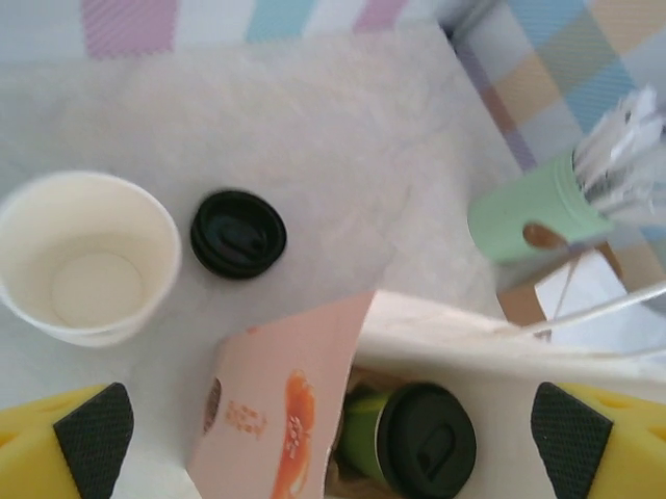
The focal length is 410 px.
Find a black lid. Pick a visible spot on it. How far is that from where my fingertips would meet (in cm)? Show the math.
Where the fingertips would meet: at (330, 405), depth: about 9.3 cm
Black lid: at (239, 233), depth: about 39.6 cm
Forward = object depth - fingertip depth = 39.6 - 9.3 = 30.3 cm
Right of the fingertips: about -8.5 cm
Down from the fingertips: about -5.2 cm
Total distance = sqrt(forward^2 + right^2 + down^2) = sqrt(30.3^2 + (-8.5)^2 + (-5.2)^2) = 31.9 cm
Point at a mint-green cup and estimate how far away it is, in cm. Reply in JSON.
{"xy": [546, 198], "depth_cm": 46.6}
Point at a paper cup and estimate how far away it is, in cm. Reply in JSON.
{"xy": [91, 252], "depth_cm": 30.4}
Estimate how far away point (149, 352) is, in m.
0.348
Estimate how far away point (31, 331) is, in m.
0.316
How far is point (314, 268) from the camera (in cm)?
44.3
